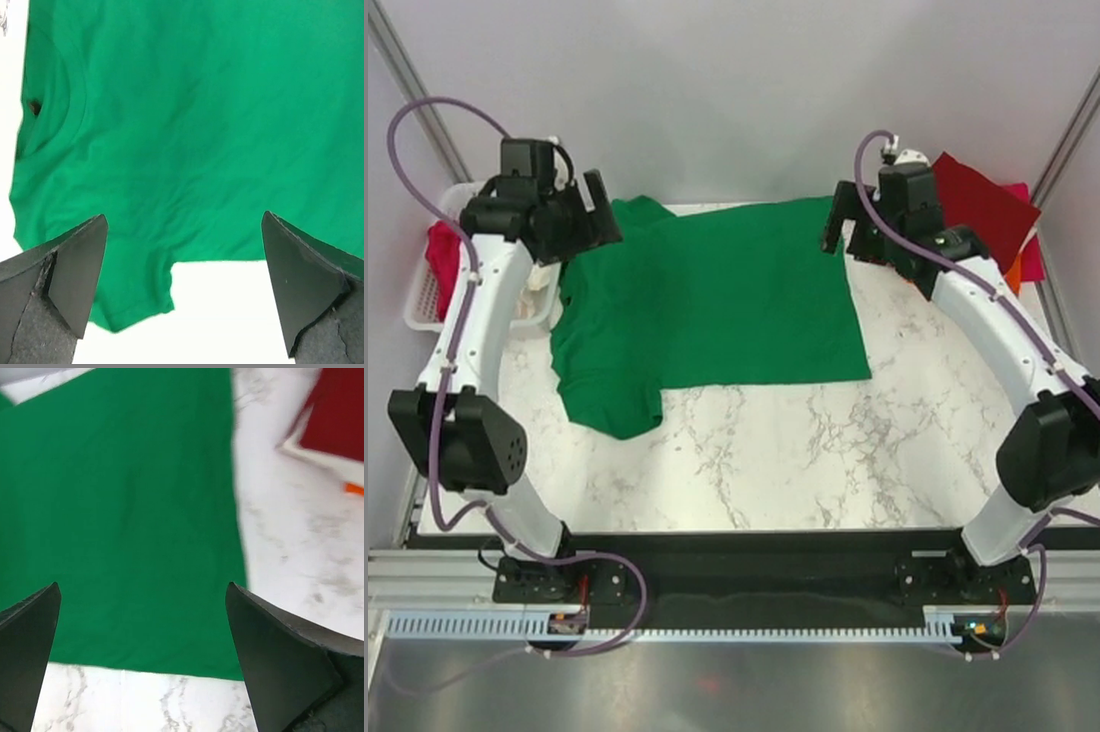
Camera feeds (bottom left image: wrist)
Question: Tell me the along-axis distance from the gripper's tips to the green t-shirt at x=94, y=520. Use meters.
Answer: About 0.226m

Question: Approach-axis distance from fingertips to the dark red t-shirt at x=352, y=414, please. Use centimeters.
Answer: About 16.8cm

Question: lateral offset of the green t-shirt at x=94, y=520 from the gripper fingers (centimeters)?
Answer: 6.9cm left

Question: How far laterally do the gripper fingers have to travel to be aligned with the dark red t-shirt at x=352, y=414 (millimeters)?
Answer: 179mm right

